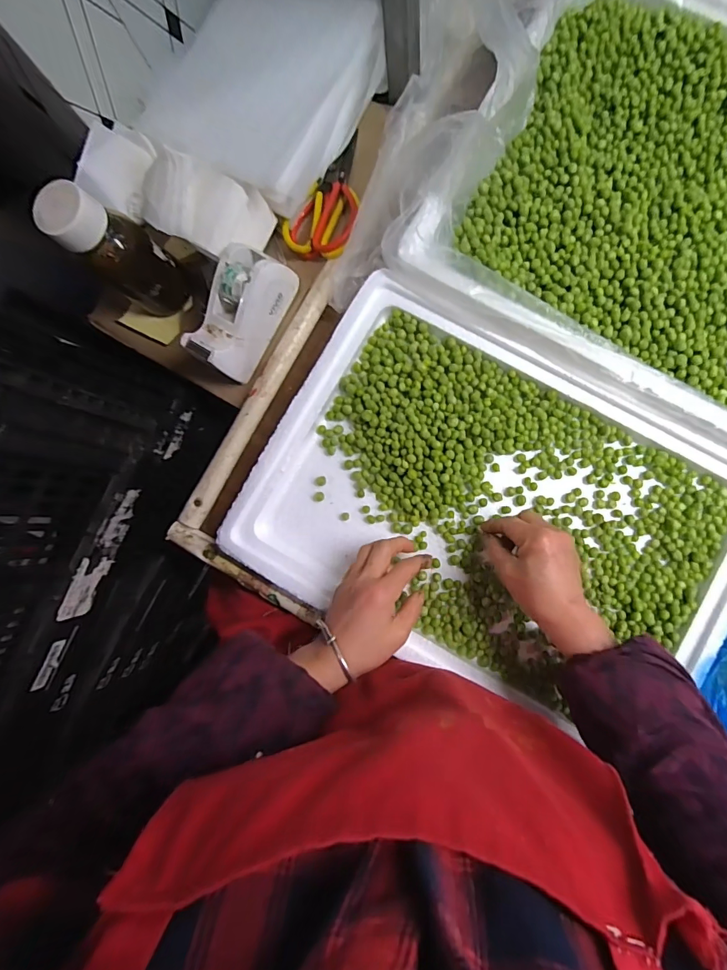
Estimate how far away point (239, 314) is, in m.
0.444
